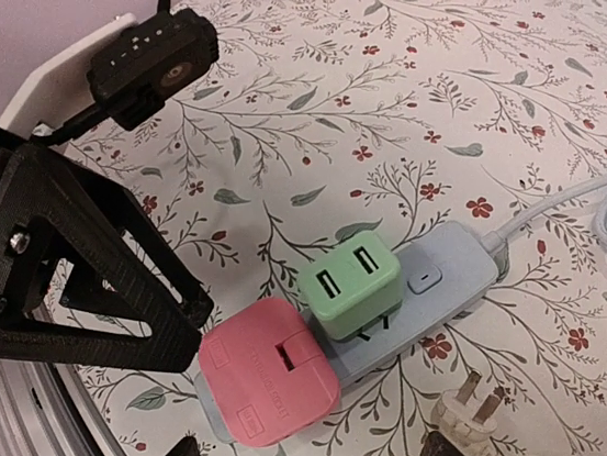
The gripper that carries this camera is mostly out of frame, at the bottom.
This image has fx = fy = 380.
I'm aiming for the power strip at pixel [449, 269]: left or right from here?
Right
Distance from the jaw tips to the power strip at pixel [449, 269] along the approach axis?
10 cm
